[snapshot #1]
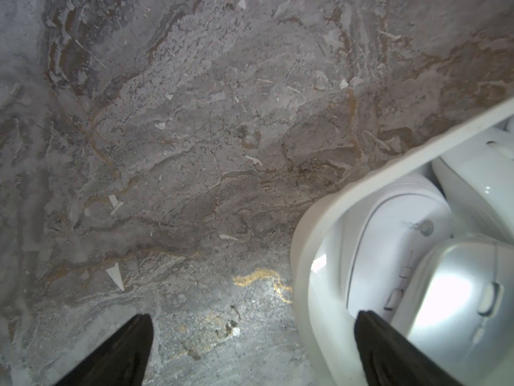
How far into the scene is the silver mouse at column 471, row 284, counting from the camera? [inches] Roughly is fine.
4
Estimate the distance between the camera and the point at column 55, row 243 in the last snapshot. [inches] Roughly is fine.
6
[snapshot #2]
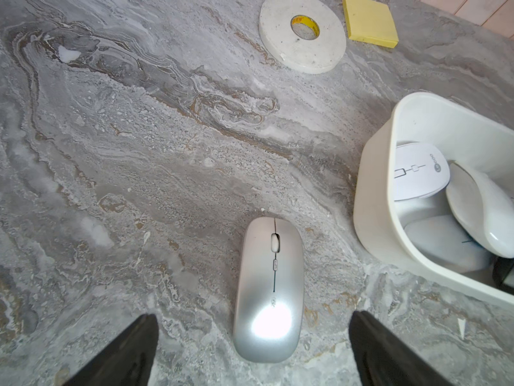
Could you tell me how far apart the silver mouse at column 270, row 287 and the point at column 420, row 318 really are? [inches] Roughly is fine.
7
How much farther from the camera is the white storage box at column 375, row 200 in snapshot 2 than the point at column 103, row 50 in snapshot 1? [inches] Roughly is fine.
2
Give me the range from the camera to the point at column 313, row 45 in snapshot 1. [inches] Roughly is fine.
6
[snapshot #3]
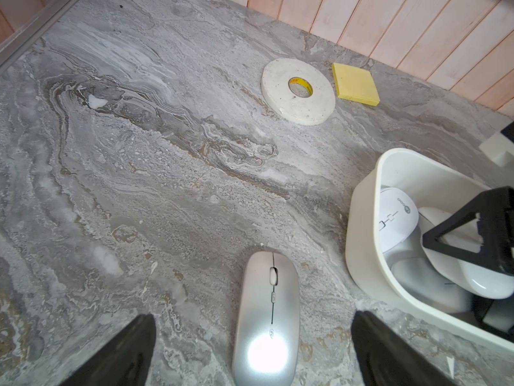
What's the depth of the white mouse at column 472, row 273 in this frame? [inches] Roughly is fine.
8
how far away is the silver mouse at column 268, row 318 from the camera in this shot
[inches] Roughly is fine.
7
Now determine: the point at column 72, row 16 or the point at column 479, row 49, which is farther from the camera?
point at column 479, row 49
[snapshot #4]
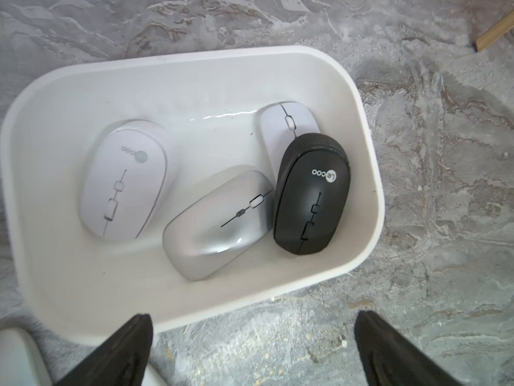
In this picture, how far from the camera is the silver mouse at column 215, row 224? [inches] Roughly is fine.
8
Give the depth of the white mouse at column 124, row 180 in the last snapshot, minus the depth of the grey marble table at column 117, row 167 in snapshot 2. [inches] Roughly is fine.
-1
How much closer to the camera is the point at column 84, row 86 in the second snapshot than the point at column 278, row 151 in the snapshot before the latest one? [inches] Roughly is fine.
3
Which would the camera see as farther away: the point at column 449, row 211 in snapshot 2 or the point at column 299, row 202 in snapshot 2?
point at column 449, row 211 in snapshot 2
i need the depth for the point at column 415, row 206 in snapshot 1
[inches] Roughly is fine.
5
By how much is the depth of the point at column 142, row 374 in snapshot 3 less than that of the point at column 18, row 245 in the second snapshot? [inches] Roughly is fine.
3
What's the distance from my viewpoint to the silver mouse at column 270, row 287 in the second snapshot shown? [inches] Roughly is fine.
7
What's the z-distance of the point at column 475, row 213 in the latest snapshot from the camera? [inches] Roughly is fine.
10
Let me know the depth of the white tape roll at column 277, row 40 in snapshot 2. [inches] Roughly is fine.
11
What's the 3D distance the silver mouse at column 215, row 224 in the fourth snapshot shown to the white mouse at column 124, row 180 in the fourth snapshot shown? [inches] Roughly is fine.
3
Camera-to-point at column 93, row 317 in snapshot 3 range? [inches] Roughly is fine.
7
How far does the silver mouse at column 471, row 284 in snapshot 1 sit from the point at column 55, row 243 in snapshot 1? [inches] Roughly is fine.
10
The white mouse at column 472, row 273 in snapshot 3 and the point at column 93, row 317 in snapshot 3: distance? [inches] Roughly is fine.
13
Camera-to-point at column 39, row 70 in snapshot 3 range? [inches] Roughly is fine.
10
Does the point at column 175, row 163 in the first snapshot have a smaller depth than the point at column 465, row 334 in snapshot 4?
Yes
